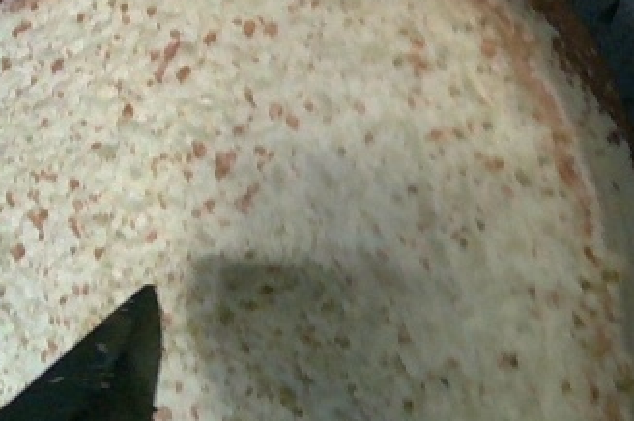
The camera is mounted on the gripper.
The gripper's remaining advance to be level with the bread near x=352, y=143 is 0.7 centimeters.
You point straight at the bread after moving 0.7 centimeters to the left and 2.1 centimeters up.
